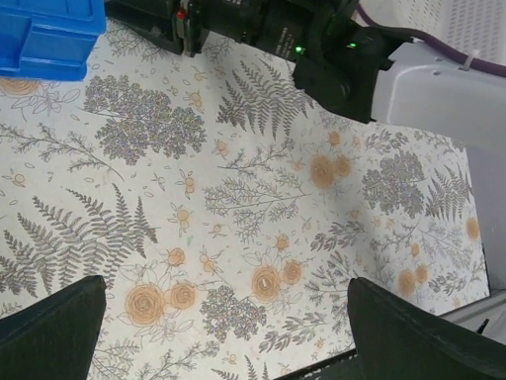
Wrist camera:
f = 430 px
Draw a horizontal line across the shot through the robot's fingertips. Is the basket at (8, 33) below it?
no
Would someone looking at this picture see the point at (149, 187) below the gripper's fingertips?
no
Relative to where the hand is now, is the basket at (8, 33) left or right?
left
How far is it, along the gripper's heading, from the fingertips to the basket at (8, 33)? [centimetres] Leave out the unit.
23.0
